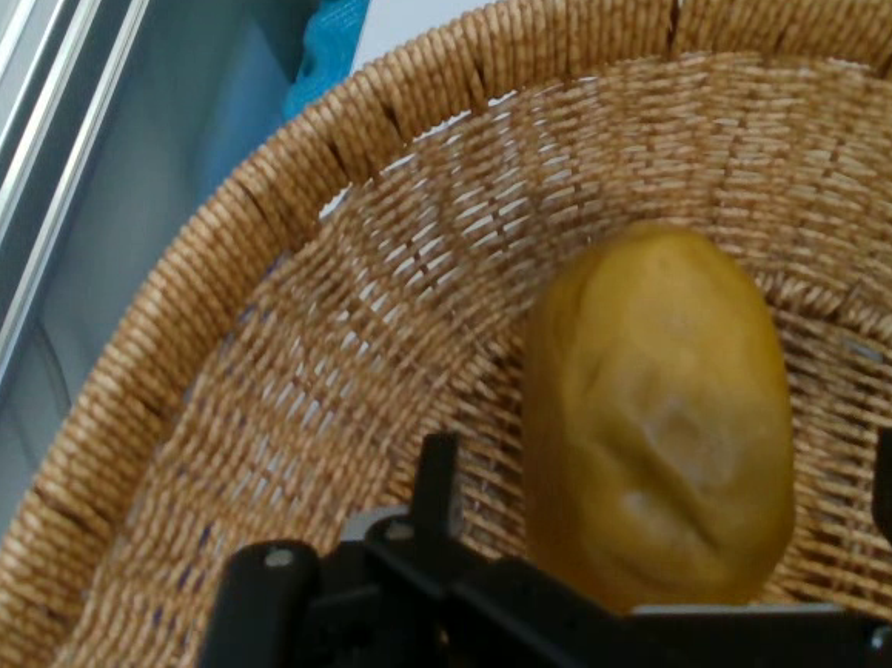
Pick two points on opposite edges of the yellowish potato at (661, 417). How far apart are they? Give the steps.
Real size: about 5.6 cm
Endpoints: (523, 417), (792, 417)
Size in pixels = 792 - 523 = 269 px
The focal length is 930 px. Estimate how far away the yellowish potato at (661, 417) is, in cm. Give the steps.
Distance from the camera = focal length * real size / size in pixels = 930 * 5.6 / 269 = 19.4 cm
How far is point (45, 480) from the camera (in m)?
0.177
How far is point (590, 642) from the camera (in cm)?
9.8
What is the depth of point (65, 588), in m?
0.182
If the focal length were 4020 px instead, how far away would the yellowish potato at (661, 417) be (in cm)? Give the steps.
Distance from the camera = focal length * real size / size in pixels = 4020 * 5.6 / 269 = 83.7 cm
